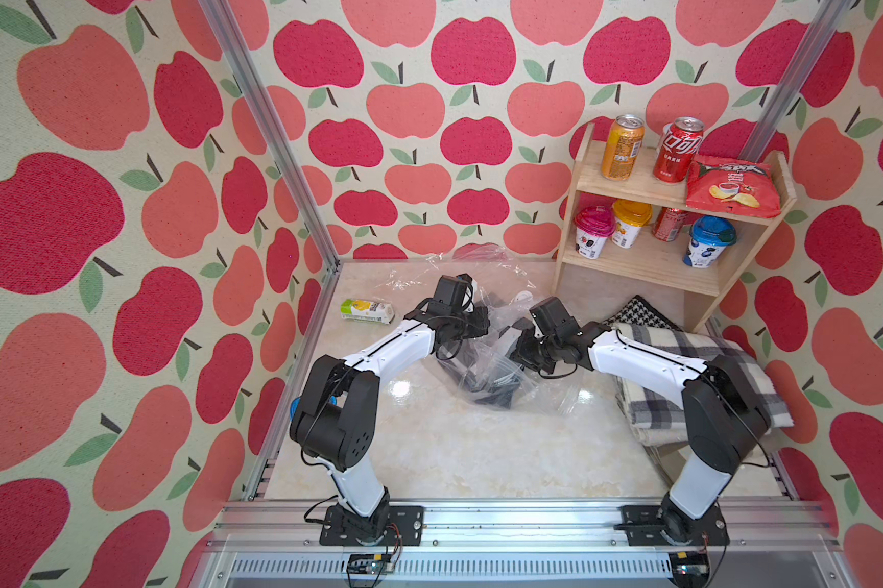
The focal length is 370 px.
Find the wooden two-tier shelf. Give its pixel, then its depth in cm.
(690, 235), 86.5 cm
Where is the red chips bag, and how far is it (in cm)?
(757, 191), 70.1 cm
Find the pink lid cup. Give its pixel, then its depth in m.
(593, 224), 0.868 m
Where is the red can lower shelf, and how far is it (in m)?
(667, 224), 0.930 m
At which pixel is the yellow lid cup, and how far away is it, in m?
(629, 216), 0.895 m
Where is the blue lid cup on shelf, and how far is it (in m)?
(710, 235), 0.838 m
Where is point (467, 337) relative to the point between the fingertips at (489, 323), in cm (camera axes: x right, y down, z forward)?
-4.9, 2.5, -8.7
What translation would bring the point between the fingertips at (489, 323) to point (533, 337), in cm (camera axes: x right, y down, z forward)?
9.8, 2.3, -10.6
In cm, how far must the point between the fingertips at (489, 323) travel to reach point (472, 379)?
15.2
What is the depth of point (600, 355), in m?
0.62
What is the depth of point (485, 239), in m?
1.22
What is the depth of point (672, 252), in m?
0.96
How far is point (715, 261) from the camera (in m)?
0.90
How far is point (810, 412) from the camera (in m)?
0.79
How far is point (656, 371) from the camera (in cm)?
53.1
